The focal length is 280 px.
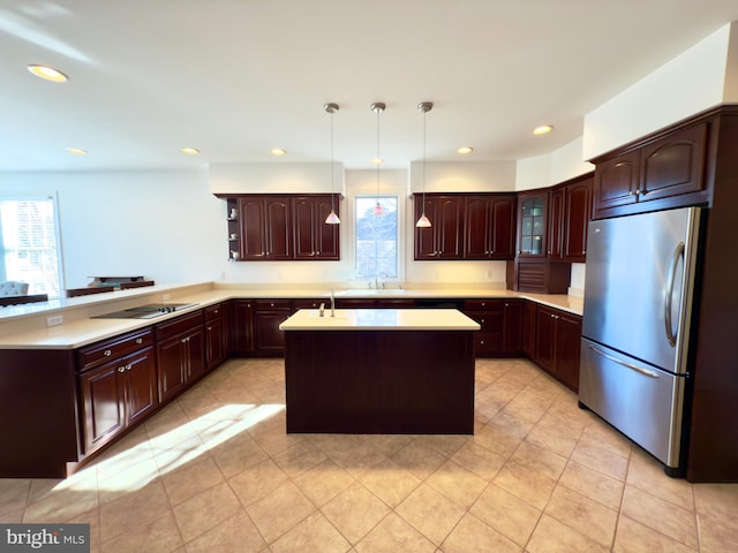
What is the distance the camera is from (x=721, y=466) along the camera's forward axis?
1.81m

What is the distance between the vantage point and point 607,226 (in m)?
2.34

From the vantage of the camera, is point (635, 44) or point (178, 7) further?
point (635, 44)

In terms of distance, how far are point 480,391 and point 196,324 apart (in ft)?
10.5

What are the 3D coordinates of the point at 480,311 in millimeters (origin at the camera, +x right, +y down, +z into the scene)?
(1500, 474, 3842)

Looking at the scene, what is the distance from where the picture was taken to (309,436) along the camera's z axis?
231 cm

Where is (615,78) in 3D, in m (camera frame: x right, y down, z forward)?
(1.83, -1.47, 2.12)

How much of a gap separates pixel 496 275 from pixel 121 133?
5050mm

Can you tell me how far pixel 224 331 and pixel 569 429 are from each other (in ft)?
12.8

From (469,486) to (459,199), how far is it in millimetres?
3411

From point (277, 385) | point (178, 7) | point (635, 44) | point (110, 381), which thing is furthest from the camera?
point (277, 385)

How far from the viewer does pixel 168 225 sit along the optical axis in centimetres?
450

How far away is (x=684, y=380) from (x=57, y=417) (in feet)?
13.2

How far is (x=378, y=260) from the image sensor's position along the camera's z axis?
180 inches

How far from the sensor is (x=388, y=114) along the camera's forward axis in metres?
2.65

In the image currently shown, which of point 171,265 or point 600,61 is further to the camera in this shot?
point 171,265

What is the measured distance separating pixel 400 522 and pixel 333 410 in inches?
36.9

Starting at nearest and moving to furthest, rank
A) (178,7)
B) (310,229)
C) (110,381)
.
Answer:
(178,7)
(110,381)
(310,229)

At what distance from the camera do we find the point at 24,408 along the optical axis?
1.84 meters

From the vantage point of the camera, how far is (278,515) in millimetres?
1602

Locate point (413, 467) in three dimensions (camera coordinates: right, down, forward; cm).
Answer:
(30, 131, 196)

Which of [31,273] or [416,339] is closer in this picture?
[416,339]

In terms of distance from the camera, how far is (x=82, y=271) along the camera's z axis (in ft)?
15.0
